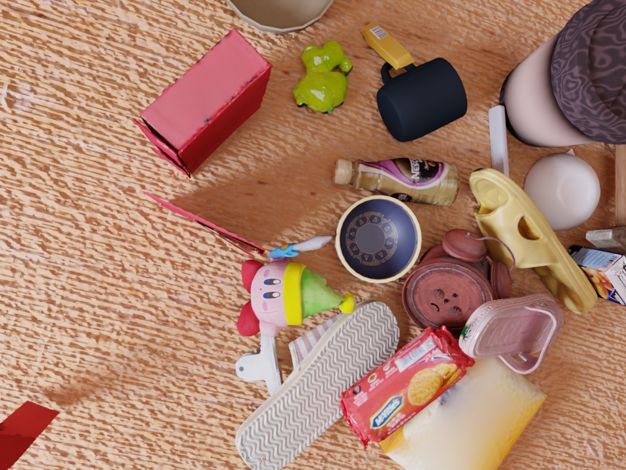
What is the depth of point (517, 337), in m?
0.742
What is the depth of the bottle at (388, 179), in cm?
79.9
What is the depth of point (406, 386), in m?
0.712
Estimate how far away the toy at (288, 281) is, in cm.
74.8
